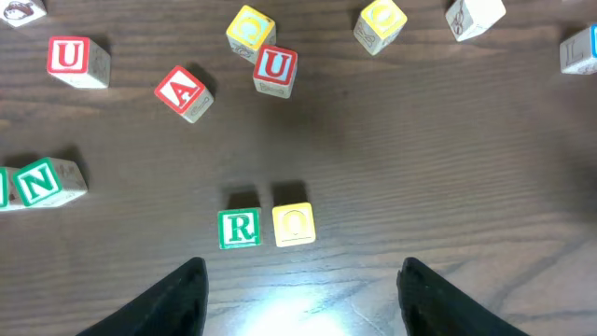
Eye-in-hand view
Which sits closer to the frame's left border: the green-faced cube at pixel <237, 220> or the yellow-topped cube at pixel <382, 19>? The green-faced cube
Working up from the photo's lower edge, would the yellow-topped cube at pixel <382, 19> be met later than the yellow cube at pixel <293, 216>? Yes
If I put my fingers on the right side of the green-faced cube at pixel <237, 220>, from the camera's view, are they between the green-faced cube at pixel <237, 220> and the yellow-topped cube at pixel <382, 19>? Yes
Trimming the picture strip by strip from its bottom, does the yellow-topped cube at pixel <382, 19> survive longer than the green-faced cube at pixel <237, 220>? Yes
